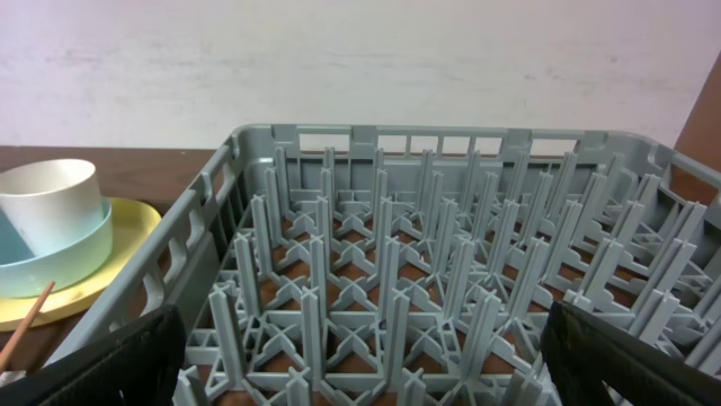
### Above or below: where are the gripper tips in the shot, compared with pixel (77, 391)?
Above.

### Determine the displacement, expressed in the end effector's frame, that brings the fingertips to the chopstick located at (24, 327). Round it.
24 centimeters left; 12 centimeters down; 12 centimeters forward.

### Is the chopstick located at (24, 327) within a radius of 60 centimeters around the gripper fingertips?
Yes.

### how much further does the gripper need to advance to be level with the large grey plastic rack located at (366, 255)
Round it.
Approx. 24 centimeters.

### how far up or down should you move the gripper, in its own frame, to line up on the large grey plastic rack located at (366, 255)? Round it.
13 centimeters down.

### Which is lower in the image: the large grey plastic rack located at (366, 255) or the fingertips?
The fingertips.

